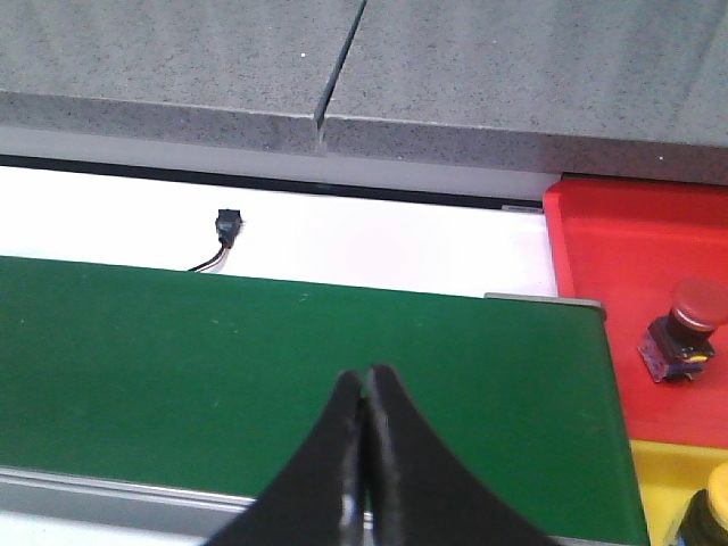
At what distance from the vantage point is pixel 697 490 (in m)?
0.35

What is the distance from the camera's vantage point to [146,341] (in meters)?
0.35

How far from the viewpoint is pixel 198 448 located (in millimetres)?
306

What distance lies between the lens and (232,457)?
30.2 cm

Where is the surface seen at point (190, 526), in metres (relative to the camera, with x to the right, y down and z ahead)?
(-0.098, 0.153, 0.324)

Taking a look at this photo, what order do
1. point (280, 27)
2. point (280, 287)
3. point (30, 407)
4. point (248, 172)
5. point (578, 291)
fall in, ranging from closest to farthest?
1. point (30, 407)
2. point (280, 287)
3. point (578, 291)
4. point (248, 172)
5. point (280, 27)

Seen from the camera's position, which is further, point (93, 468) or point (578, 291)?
point (578, 291)

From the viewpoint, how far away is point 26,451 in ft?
1.00

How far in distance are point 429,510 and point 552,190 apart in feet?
1.61

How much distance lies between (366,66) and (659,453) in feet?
1.35

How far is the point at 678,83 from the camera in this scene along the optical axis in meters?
0.53

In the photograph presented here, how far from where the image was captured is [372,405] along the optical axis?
3.82 inches

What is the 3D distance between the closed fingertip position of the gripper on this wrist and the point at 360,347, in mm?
235

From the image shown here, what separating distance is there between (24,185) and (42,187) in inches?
0.77

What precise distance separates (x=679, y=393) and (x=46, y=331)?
436 mm

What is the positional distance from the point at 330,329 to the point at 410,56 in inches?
13.06

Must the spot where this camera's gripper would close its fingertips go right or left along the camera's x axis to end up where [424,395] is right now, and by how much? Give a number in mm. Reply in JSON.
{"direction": "right", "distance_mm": 35}

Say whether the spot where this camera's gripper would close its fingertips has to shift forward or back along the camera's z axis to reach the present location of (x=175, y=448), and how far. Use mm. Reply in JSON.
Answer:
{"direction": "forward", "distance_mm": 189}

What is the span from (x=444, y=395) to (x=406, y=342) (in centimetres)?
4.2

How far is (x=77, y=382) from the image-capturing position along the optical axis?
13.18 inches

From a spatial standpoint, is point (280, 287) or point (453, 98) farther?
point (453, 98)

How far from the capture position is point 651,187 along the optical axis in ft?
1.66

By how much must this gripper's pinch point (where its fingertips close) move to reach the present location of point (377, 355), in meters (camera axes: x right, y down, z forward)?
(0.007, 0.027, 0.230)

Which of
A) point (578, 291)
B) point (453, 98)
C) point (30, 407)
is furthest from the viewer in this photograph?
point (453, 98)

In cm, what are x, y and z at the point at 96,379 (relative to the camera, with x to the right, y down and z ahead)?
(-15.7, 7.1, 33.6)

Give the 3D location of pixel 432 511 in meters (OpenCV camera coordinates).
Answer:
(0.008, 0.029, 0.066)

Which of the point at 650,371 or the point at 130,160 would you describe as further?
the point at 130,160
